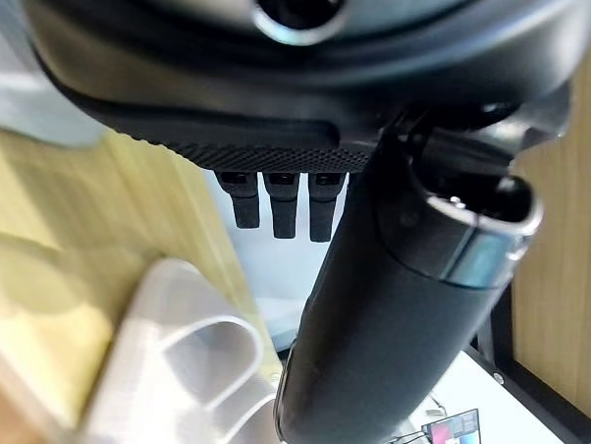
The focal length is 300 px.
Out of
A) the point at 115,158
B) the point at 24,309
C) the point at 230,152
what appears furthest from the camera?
the point at 115,158

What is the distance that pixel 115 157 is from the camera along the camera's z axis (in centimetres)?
26.3

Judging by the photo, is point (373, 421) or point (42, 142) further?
point (42, 142)

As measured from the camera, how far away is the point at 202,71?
51 mm

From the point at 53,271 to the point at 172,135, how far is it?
6.58 inches

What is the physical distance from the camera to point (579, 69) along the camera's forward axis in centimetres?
17.5

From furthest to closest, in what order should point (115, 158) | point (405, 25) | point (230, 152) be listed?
1. point (115, 158)
2. point (230, 152)
3. point (405, 25)

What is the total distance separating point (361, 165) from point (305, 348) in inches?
2.13

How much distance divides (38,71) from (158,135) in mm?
159

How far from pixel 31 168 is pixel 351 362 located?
0.687ft

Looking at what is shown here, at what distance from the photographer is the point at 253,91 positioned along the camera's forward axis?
0.05 m

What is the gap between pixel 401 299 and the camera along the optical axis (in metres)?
0.06

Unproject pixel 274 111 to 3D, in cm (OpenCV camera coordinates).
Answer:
(-0.4, -2.1, 5.7)

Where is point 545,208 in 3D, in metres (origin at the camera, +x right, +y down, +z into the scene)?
(0.189, -0.010, 0.216)

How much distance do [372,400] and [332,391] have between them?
0.035 ft

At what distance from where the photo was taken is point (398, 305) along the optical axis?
61 millimetres

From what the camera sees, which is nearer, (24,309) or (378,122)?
(378,122)

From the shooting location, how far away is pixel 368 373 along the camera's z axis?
72 mm

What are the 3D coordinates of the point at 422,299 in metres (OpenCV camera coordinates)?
(0.026, 0.016, 0.059)

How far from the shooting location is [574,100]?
179mm

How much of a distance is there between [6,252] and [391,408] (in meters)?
0.18

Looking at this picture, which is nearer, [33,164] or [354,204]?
[354,204]

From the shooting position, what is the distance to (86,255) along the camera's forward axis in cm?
20.6
